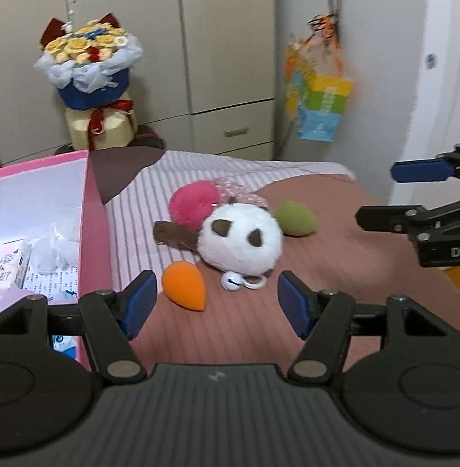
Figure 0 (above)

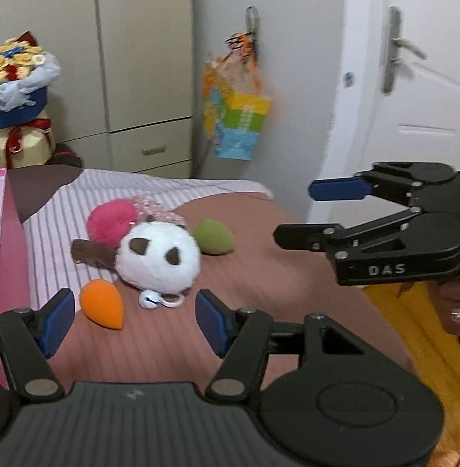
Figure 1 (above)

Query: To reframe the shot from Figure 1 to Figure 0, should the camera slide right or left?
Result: left
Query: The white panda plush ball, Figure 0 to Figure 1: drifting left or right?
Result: left
